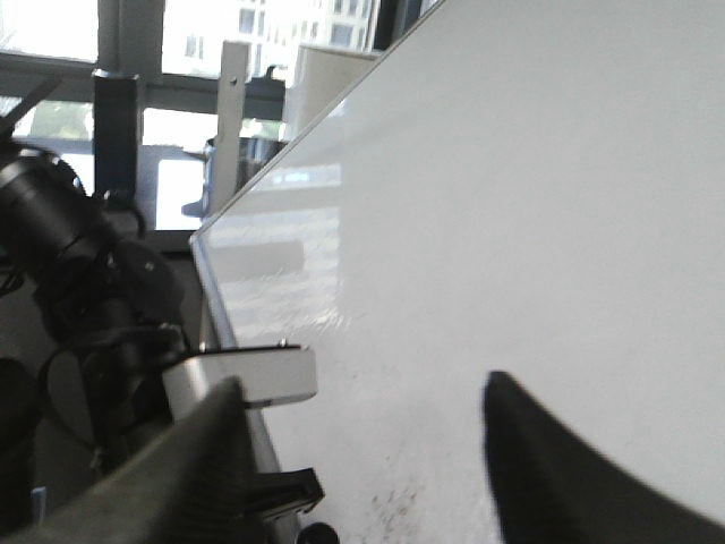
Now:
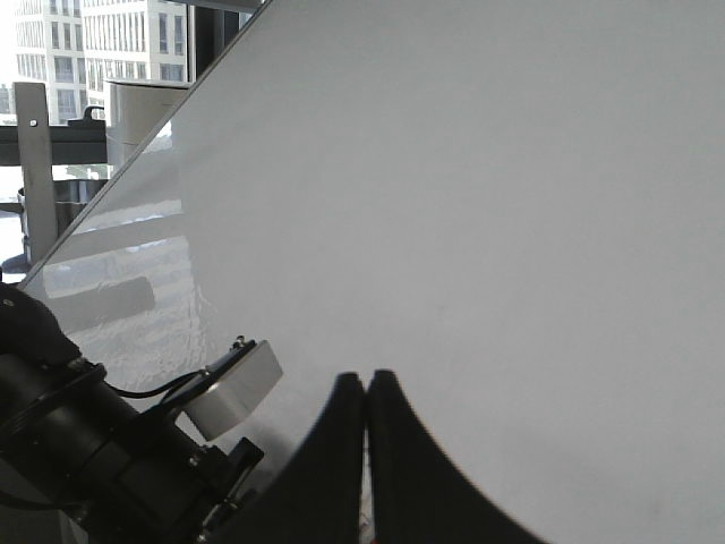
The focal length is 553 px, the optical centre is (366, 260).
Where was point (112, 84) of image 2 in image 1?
[300, 48]
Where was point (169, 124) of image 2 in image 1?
[348, 97]
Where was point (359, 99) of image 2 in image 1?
[559, 98]
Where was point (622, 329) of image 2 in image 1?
out of view
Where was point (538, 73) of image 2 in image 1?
out of view
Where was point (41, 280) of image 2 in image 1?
[216, 228]
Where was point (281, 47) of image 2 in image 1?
[475, 29]
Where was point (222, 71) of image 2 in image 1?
[408, 49]
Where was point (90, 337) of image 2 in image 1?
[254, 292]
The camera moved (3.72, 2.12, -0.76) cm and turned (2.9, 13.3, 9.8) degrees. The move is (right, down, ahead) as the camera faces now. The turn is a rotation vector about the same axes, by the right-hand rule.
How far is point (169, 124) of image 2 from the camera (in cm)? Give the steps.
Match in image 1: (348, 97)
Lens distortion: small
Without the rotation = (348, 97) rotated by (-2.9, -13.3, -9.8) degrees = (191, 138)
Parallax in x = 191 − 169 = 22 px
Pixels from centre = 191 − 366 = -175 px
Depth = (focal length × move right − pixels from centre × move ahead) / parallax = (553 × 3.72 − (-175) × (-0.76)) / 22 = (2057.16 − 133) / 22 = 1924.16 / 22 = 87.5 cm
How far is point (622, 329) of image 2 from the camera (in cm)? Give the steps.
Match in image 1: out of view, so can't triangulate
Depth by eye ≈ 28.9 cm
